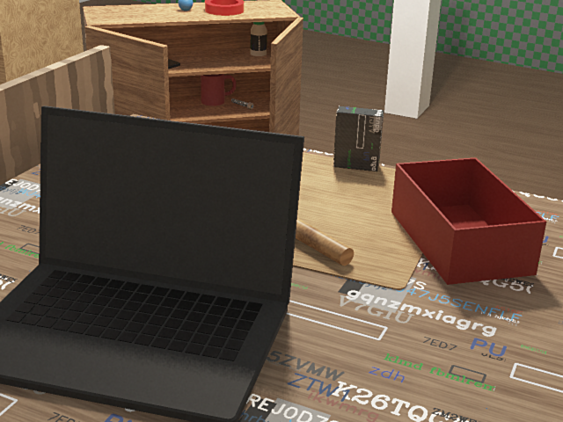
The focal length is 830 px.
Estimate how far from the lens the laptop at (155,264) is. Use centimeters. No need to be exact.
Answer: 99 cm
What distance is there between the spot at (230,264) and the laptop at (155,264) in centimeters? No need to be exact.
Answer: 9 cm
Estimate depth: the box at (358,138). Use centimeters. No need to be exact.
Answer: 130 cm
Give the depth of the bin at (467,207) relative to the camera. Use centimeters. No need to be exact.
Answer: 121 cm
Could you figure out which of the spot at (199,301) and the spot at (449,32) is farther away?
Answer: the spot at (449,32)
If you stretched a string from the bin at (467,207) straight to the box at (358,138), how long would it be in centimeters? No need to be exact.
Answer: 21 cm
i need the depth for the spot at (149,307)
Use centimeters. No need to be exact.
Answer: 94 cm
